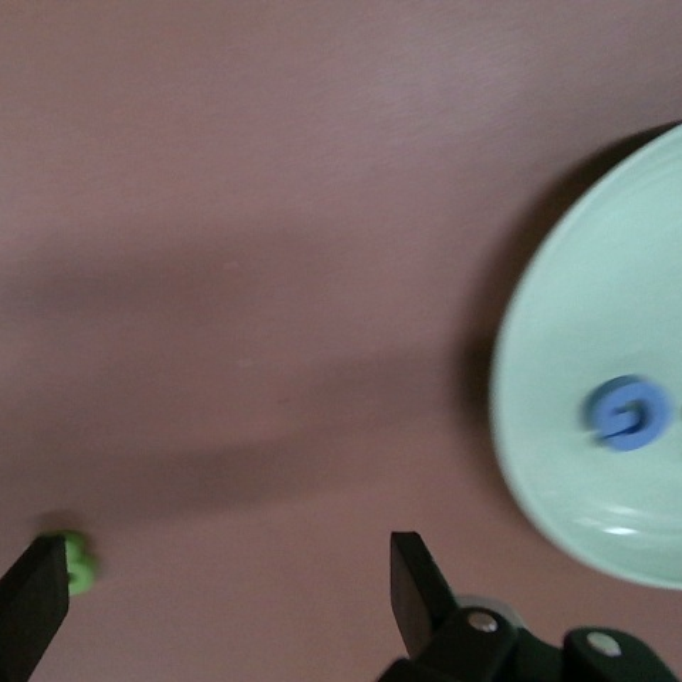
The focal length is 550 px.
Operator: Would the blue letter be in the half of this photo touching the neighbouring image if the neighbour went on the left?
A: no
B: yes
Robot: A: no
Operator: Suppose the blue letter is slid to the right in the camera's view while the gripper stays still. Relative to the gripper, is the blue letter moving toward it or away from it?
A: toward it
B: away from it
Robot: B: away from it
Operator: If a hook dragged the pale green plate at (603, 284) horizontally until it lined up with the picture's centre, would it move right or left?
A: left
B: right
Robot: A: left
